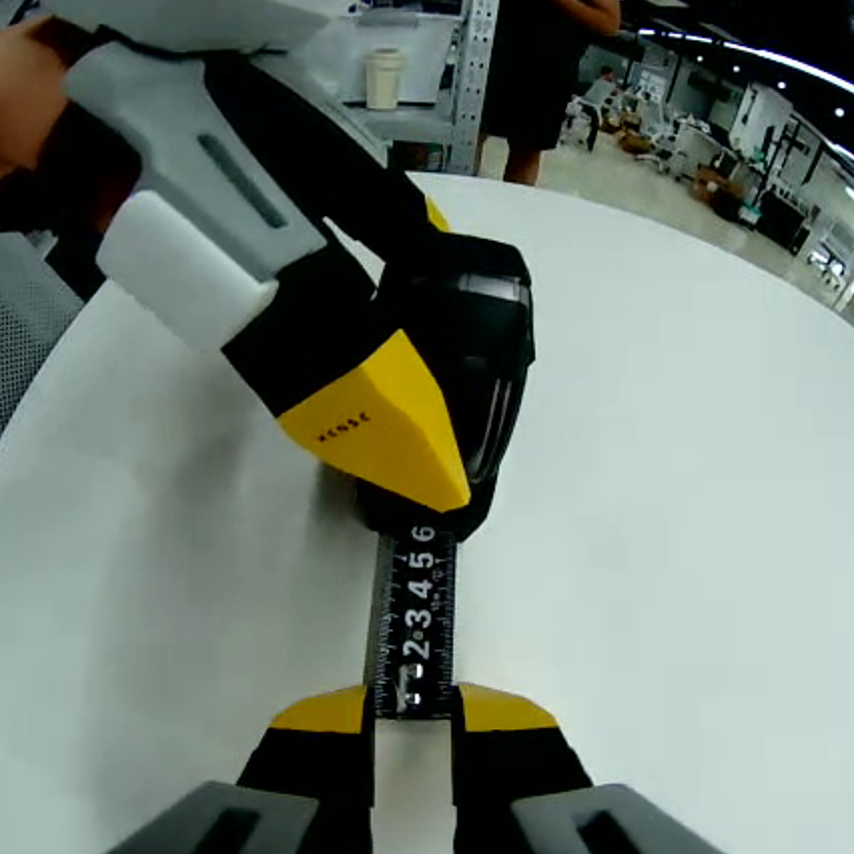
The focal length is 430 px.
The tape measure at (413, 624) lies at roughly 124 millimetres from the camera.
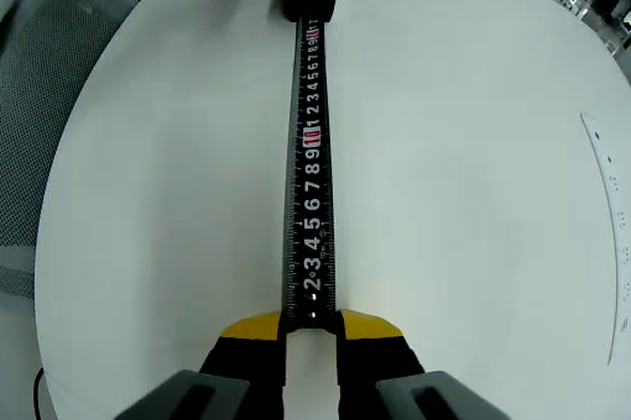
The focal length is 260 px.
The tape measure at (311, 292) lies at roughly 116 millimetres from the camera.
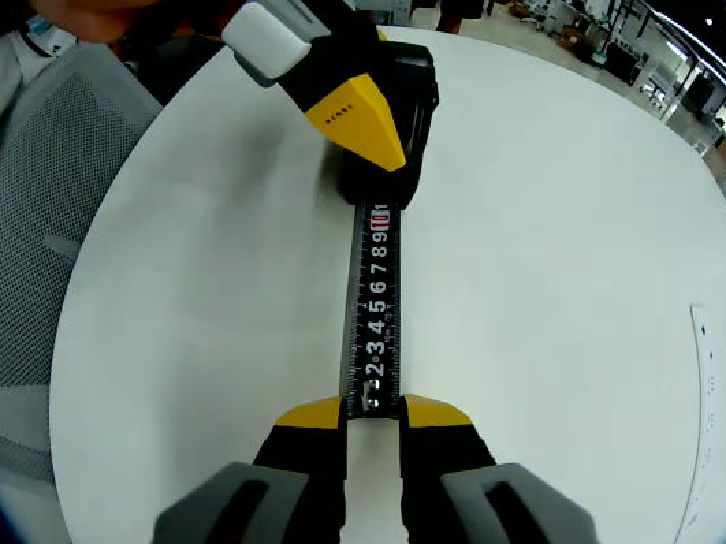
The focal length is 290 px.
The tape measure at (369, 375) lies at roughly 119 millimetres from the camera.
